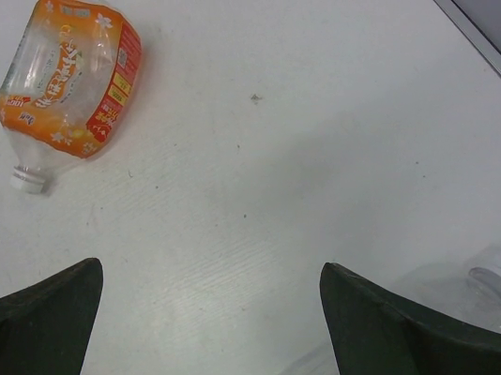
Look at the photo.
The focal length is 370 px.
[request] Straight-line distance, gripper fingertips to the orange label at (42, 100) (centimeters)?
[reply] 29.2
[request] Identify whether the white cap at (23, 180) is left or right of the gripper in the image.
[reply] left
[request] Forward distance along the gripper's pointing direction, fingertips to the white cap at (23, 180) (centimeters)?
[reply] 18.3
